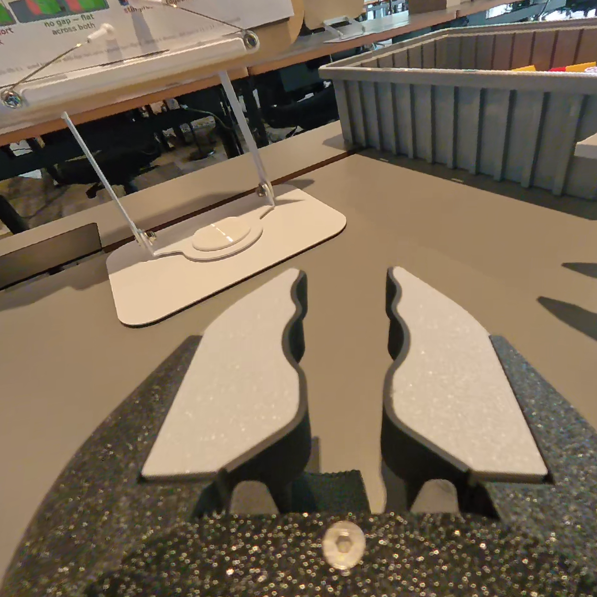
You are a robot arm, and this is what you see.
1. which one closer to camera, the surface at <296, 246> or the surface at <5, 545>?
the surface at <5, 545>
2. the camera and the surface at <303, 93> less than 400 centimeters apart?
yes
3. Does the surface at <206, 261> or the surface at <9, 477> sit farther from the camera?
the surface at <206, 261>
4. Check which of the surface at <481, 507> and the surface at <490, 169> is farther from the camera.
the surface at <490, 169>
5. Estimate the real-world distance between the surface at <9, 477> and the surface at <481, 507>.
26.7 centimeters
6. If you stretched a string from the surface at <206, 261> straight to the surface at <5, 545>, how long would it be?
23.4 centimeters
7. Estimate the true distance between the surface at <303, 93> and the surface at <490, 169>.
211.7 centimeters
